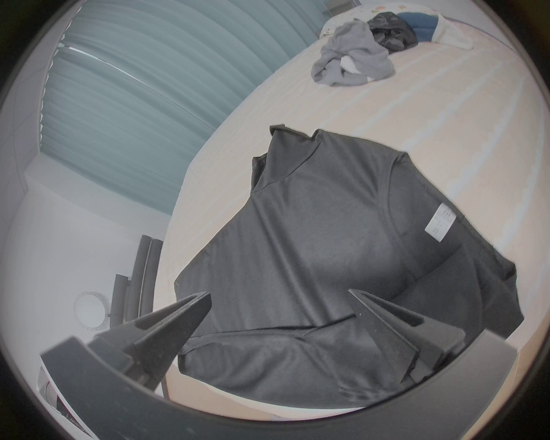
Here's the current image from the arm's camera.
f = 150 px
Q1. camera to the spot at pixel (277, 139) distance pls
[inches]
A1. 10.1

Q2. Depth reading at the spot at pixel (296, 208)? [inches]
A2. 8.5

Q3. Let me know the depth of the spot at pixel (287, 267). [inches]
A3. 7.3

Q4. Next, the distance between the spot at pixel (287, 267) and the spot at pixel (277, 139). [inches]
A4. 8.7

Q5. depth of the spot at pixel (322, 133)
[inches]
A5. 8.7

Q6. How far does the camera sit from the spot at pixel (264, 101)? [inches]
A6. 21.6

